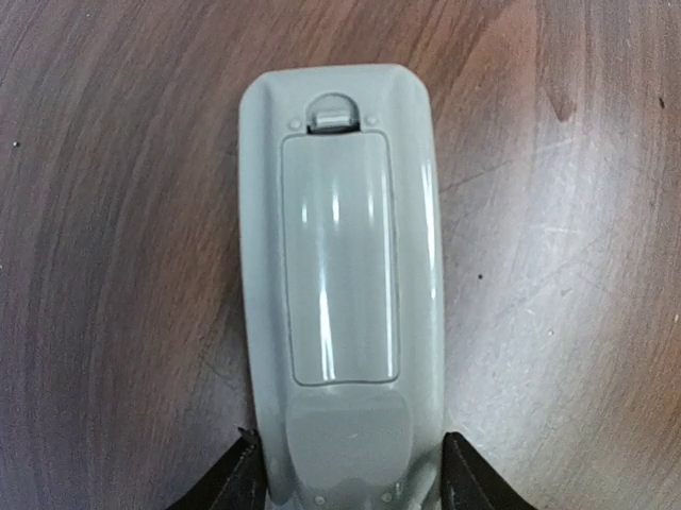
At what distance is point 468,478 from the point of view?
0.067 metres

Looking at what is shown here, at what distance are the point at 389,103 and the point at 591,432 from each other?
0.135 meters

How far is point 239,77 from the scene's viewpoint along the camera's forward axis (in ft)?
0.316

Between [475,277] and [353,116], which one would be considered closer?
[353,116]

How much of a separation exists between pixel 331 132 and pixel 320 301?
4.0 cm

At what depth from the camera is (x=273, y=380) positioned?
84 millimetres

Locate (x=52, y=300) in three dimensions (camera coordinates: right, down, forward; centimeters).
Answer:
(-11.0, 1.3, 10.1)

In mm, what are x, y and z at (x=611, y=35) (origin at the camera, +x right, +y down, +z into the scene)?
(104, -91, 95)

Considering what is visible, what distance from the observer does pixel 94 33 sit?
94 millimetres

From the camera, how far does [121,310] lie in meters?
0.101

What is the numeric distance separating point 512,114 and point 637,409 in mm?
126

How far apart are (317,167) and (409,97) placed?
0.030 meters

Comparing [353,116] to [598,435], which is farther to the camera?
[598,435]

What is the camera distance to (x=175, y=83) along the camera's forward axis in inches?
3.79

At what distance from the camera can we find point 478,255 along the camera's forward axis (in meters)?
0.100

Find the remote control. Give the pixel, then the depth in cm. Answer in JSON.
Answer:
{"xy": [341, 266], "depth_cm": 8.0}

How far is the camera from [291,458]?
8.2cm
